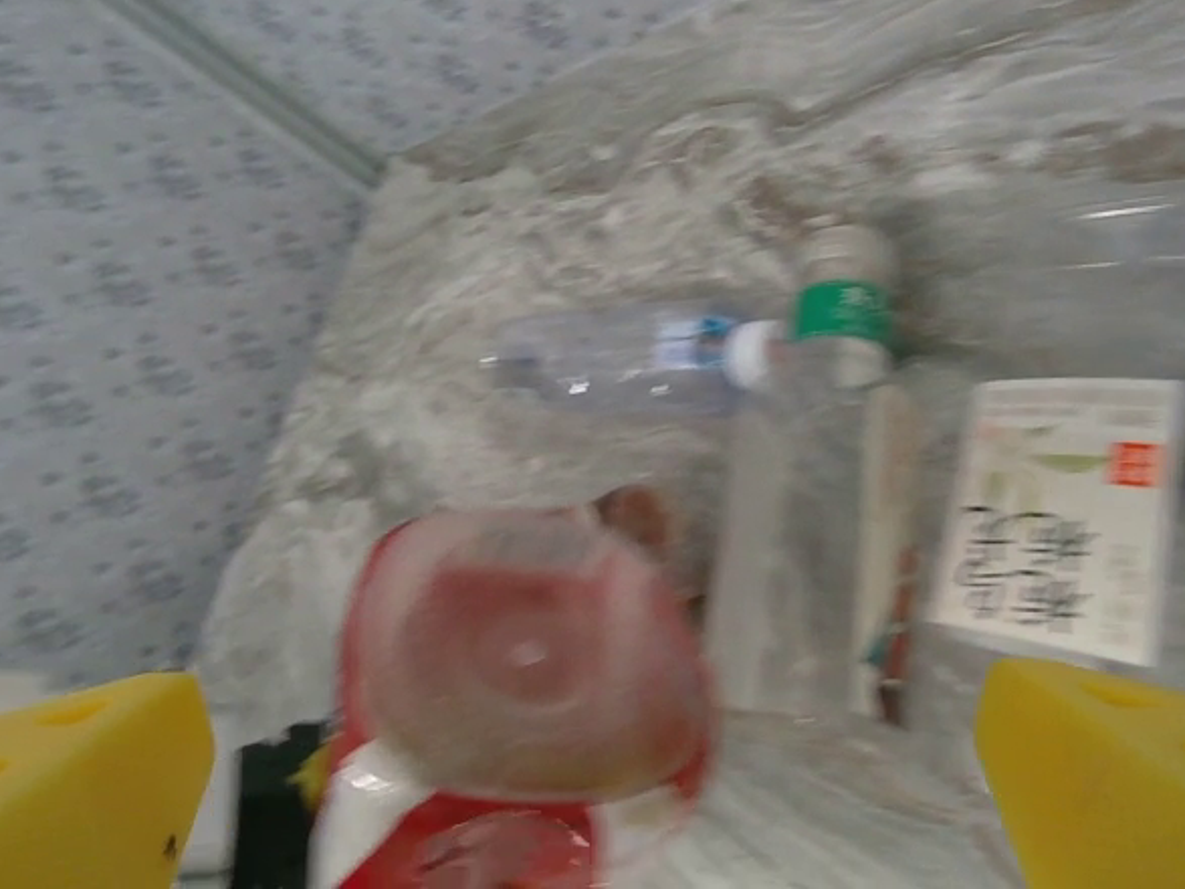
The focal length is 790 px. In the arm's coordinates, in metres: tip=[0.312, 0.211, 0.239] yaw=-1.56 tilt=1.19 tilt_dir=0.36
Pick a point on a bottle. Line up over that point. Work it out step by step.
Bottle: at (647, 358)
Going straight down, the gripper lands at: (1080, 849)
Gap right in the image ≈ -0.115 m
Gap up in the image ≈ 0.224 m
Image right, in the arm's axes = (cos(yaw), sin(yaw)) = (cos(-1.56), sin(-1.56)) = (0.011, -1.000)
Image up, in the arm's axes = (-sin(yaw), cos(yaw)) = (1.000, 0.011)
Move = gap right × image right + gap up × image up = -0.115 × (0.011, -1.000) + 0.224 × (1.000, 0.011) = (0.223, 0.117) m
Target = tip + move = (0.312, 0.211) + (0.223, 0.117) = (0.535, 0.328) m
Distance to move = √(0.223² + 0.117²) = 0.252 m
Lined up before the move (within 0.02 m)? 0.252 ≥ 0.02, so no
